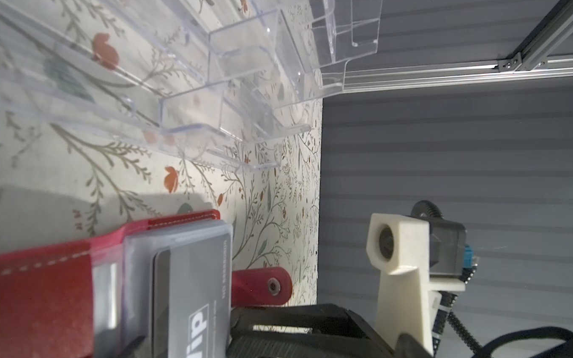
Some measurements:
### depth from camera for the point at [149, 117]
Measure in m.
0.117 m

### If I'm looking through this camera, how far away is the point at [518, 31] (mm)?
592 mm

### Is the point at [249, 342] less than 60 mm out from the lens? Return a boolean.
false

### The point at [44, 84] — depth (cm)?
7.5 cm

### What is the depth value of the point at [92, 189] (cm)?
9.1 cm

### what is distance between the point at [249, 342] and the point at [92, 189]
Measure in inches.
3.8 in

